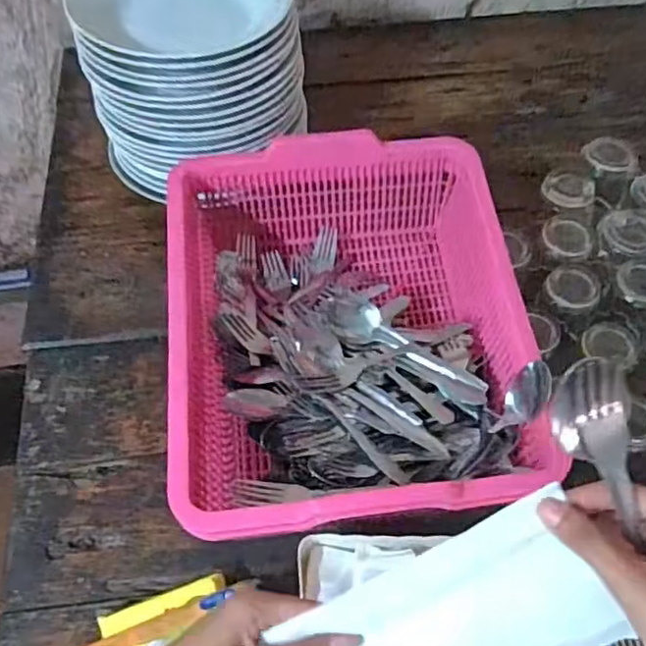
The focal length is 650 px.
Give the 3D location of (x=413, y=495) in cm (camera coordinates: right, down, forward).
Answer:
(6.8, 13.0, 46.9)

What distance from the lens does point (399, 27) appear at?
1.09m

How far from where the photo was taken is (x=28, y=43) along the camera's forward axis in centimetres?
106.7

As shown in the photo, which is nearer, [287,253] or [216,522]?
[216,522]

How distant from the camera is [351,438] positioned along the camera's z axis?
558 mm

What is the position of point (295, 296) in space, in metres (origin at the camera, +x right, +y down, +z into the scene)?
(-0.027, -0.025, 0.687)

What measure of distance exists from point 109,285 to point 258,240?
0.574 ft

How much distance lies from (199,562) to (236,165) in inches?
15.45

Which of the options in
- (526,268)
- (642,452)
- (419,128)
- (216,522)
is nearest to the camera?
(216,522)

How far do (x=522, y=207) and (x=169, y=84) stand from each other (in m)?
0.41

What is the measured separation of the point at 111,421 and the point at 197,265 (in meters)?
0.18

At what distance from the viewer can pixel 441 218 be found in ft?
2.40

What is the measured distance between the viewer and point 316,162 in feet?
2.31

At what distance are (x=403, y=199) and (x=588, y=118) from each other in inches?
14.08

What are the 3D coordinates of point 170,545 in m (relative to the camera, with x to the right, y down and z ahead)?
(-0.137, 0.202, 0.574)

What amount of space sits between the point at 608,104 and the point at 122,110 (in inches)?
24.97

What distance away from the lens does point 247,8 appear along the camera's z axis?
744mm

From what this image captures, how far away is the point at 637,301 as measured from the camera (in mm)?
615

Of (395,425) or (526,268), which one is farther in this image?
(526,268)

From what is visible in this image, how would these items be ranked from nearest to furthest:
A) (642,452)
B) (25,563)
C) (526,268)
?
(642,452) → (25,563) → (526,268)

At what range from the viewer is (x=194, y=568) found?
0.56m

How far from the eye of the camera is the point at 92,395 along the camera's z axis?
2.209 ft

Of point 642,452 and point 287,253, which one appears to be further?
point 287,253
